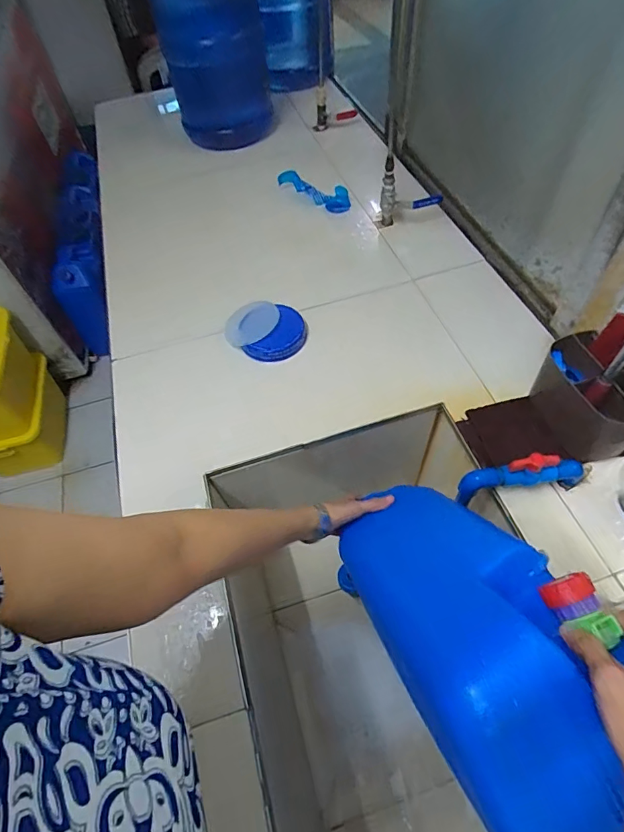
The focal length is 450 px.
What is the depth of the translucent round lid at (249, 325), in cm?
80.4
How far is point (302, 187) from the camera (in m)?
1.017
